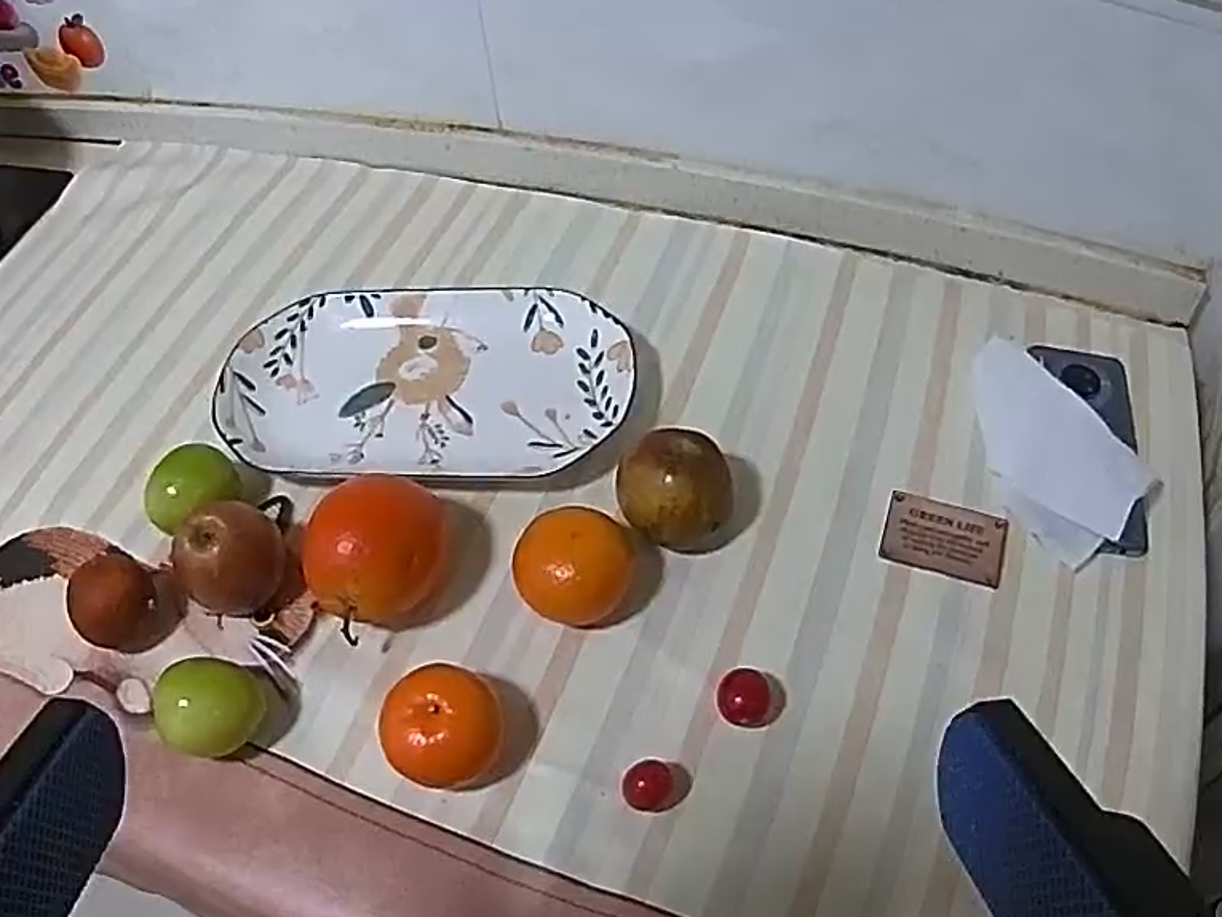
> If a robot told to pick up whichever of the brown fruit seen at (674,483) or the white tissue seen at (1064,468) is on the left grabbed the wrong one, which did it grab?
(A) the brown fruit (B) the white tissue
B
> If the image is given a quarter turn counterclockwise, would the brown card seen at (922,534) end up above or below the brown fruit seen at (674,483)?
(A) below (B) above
B
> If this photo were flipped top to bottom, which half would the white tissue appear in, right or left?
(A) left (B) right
B
